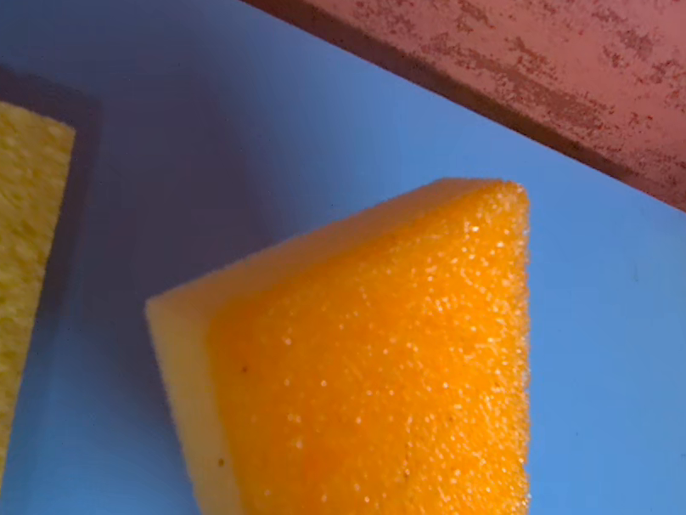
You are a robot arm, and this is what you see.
What is the distance between the orange sponge at x=385, y=393 and point x=430, y=85, measured point to point? Give it in millimeters. No need to be exact. Digits only.
=> 274
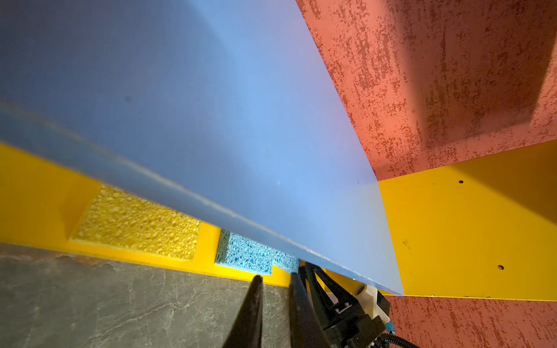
What is the distance between the shelf at x=466, y=228 and point x=312, y=148, measured point to point? Give it in millimeters. No need to be exact. Digits only.
=> 355
